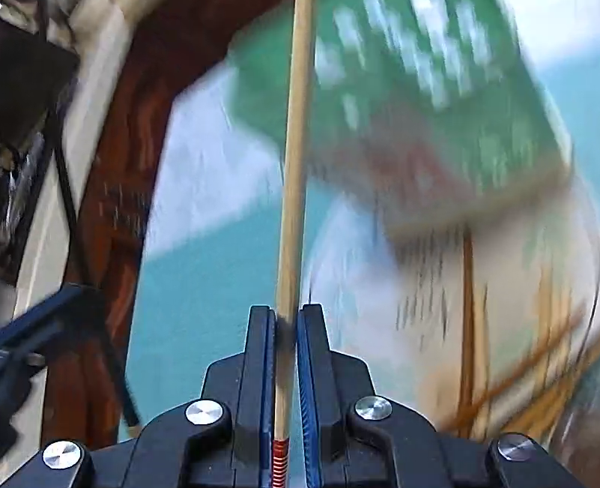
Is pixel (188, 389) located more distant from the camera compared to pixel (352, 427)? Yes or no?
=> yes
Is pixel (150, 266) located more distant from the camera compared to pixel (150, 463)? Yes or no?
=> yes
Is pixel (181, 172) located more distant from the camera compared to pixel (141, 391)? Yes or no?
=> yes
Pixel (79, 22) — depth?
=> I'd estimate 40.0 in.
